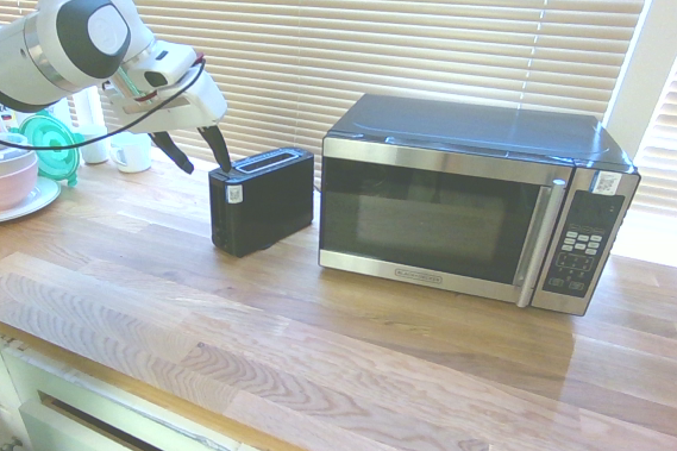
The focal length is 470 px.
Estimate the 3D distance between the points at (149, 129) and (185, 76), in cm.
14.8
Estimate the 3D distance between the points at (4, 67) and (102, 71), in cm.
11.0
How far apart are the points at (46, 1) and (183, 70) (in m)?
0.166
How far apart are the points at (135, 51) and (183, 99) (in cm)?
8.4
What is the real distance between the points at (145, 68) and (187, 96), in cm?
6.4
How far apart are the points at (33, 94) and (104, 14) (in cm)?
12.7
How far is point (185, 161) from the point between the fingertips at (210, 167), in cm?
4.5
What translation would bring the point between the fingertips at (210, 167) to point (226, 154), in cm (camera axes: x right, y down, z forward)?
3.4, -1.4, -4.2
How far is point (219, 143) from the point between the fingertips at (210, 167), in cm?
7.4
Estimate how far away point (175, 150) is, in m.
0.773
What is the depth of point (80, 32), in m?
0.501
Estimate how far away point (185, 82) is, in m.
0.617
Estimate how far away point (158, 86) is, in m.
0.625
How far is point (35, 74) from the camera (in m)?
0.529
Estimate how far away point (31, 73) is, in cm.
52.8
